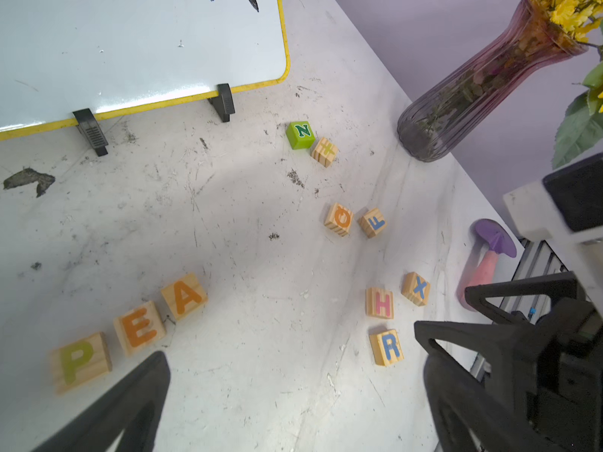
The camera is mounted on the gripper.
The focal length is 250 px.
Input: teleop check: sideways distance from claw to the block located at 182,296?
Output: left by 0.102 metres
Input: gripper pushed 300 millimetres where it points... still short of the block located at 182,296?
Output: nope
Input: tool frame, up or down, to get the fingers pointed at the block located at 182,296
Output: down
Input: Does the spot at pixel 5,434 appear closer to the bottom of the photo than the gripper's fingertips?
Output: yep
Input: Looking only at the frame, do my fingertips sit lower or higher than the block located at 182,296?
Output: lower
